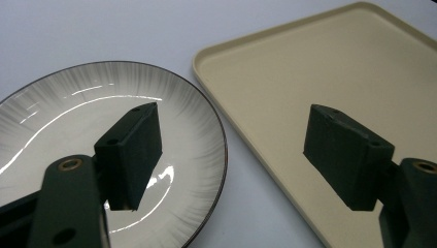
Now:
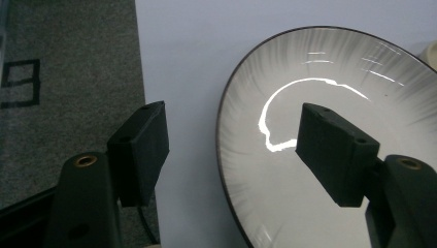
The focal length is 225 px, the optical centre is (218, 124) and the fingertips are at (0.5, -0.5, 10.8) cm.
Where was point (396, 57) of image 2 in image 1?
[149, 72]
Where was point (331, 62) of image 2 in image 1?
[103, 86]
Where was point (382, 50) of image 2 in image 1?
[137, 68]
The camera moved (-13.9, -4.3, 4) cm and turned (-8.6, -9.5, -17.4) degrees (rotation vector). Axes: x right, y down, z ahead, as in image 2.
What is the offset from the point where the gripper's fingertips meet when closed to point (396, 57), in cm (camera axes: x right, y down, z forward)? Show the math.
Same point in image 1: (149, 72)
Lens distortion: small
With the camera's turn undone = (149, 72) rotated by (8.6, 9.5, 17.4) degrees = (209, 24)
Parallax in x = 209 − 396 = -187 px
Pixels from centre = 209 − 218 = -9 px
Depth = (focal length × move right − pixels from centre × move ahead) ÷ parallax = (225 × (-13.9) − (-9) × 4) ÷ (-187) = (-3127.5 − (-36)) ÷ (-187) = -3091.5 ÷ (-187) = 16.5 cm
Right of the camera ≈ 13.2 cm
Down from the camera ≈ -5.0 cm
From the fingertips = (right, down, depth) − fingertips = (13.2, -5.0, 16.5) − (0.5, -0.5, 10.8) = (12.7, -4.5, 5.7) cm
Would closing now pinch that exact spot? no
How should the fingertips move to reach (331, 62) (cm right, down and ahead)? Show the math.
Same point in image 1: (103, 86)
Lens distortion: small
With the camera's turn undone = (103, 86) rotated by (8.6, 9.5, 17.4) degrees = (163, 27)
Parallax in x = 163 − 331 = -168 px
Pixels from centre = 163 − 218 = -55 px
Depth = (focal length × move right − pixels from centre × move ahead) ÷ parallax = (225 × (-13.9) − (-55) × 4) ÷ (-168) = (-3127.5 − (-220)) ÷ (-168) = -2907.5 ÷ (-168) = 17.3 cm
Right of the camera = (x − centre x) × depth ÷ focal length = (331 − 218) × 17.3 ÷ 225 = 8.7 cm
Down from the camera = (y − centre y) × depth ÷ focal length = (62 − 124) × 17.3 ÷ 225 = -4.8 cm
From the fingertips = (right, down, depth) − fingertips = (8.7, -4.8, 17.3) − (0.5, -0.5, 10.8) = (8.2, -4.3, 6.5) cm
Would closing now pinch that exact spot? no
